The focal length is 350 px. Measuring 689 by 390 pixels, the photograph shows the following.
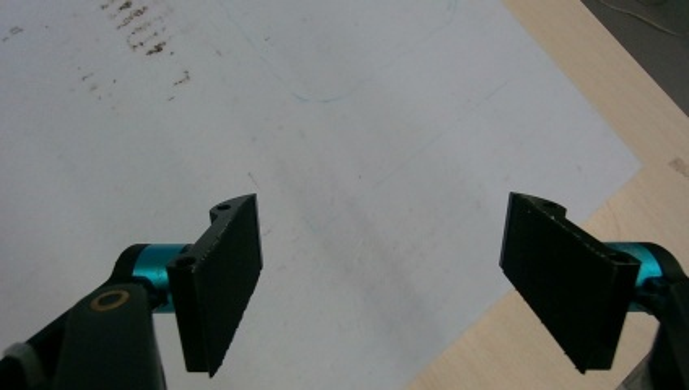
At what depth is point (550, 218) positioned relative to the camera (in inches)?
3.28

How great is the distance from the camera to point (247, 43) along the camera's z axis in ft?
0.917

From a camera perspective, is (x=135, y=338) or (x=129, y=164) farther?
(x=129, y=164)

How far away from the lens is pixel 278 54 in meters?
0.280

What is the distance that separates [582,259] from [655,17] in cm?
151.2

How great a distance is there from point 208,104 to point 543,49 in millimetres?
303

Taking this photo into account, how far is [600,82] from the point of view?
1.065 ft

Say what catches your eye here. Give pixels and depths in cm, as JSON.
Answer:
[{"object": "white mat", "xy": [342, 163], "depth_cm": 26.9}]

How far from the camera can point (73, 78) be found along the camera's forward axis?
10.32 inches

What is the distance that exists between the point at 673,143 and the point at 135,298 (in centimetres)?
42.6

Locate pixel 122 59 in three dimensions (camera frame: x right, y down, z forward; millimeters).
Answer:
(-169, -105, 268)

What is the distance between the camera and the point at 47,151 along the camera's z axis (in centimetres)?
25.1

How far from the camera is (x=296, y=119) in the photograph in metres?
0.272

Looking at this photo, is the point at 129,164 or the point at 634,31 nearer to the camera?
the point at 129,164

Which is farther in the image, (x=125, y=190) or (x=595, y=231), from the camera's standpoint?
(x=595, y=231)

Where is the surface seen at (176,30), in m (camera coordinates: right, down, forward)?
(-0.132, -0.131, 0.276)

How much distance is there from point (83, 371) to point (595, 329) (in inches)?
3.46

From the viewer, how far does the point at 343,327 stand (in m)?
0.247
